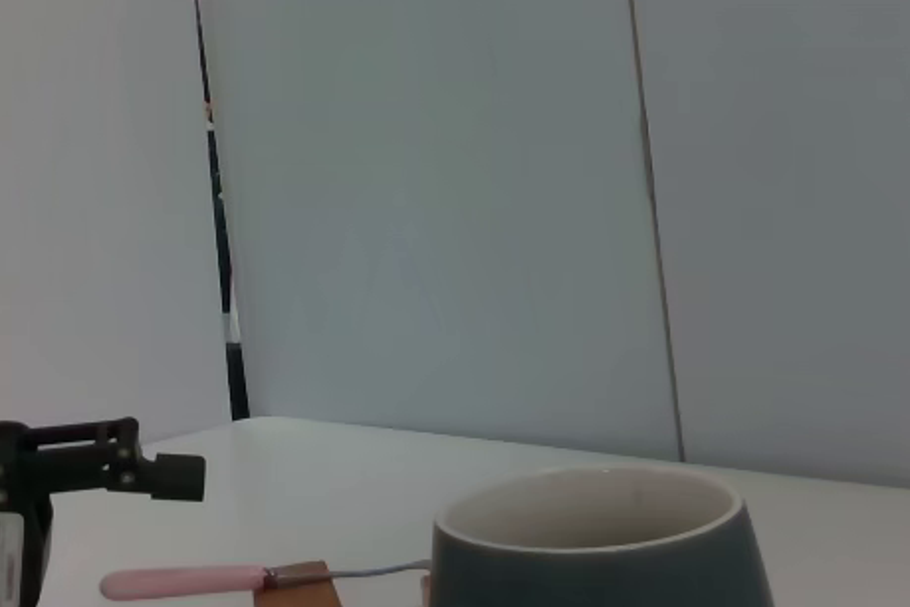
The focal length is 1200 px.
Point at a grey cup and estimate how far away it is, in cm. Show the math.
Position in the image: (637, 558)
Edge pixels: (435, 559), (760, 559)
Size in pixels = 760 - 435 = 325 px
True size ≈ 7.6 cm
Depth = focal length * true size / size in pixels = 1200 * 7.6 / 325 = 28.1 cm
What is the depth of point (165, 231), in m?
0.92
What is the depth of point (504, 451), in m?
0.76
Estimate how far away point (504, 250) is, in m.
0.77
